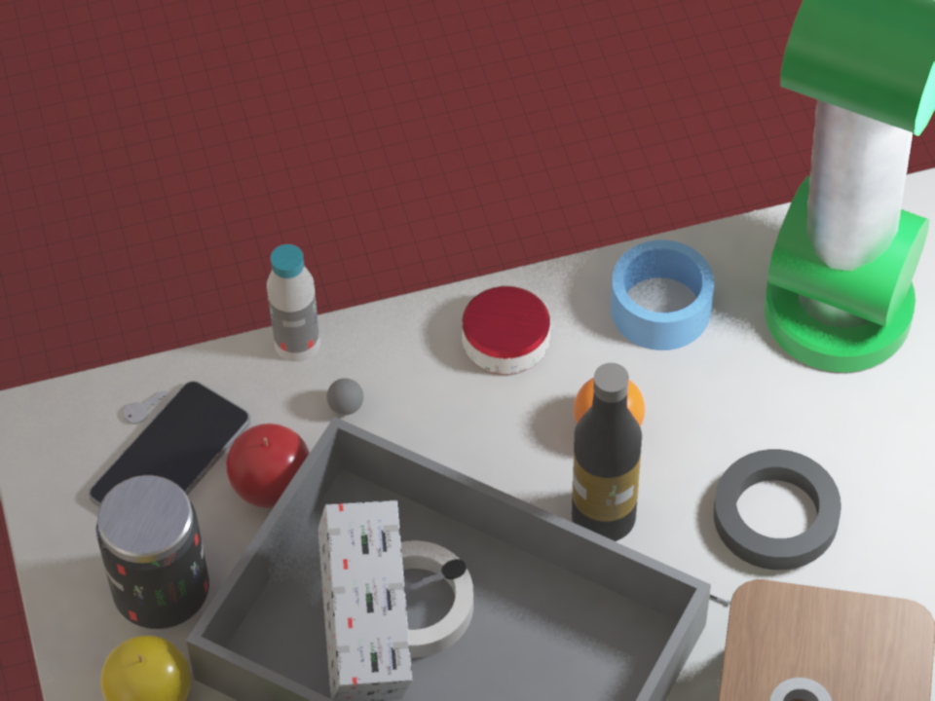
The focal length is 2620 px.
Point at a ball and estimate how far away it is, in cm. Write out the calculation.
Position in the image: (345, 396)
Endpoints: (331, 383), (357, 409)
Size in the image = √((357 - 331)² + (409 - 383)²) = 37 px
True size ≈ 3.4 cm
Depth = focal length × true size / size in the image = 2620 × 3.4 / 37 = 240.8 cm
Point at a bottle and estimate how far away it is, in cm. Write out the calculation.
Position in the image: (292, 305)
Endpoints: (270, 305), (314, 300)
Size in the image = √((314 - 270)² + (305 - 300)²) = 44 px
True size ≈ 4.2 cm
Depth = focal length × true size / size in the image = 2620 × 4.2 / 44 = 250.1 cm
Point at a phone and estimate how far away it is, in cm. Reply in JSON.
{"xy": [178, 441], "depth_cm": 246.0}
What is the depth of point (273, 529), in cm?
233.3
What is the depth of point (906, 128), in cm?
213.8
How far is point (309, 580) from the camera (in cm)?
238.0
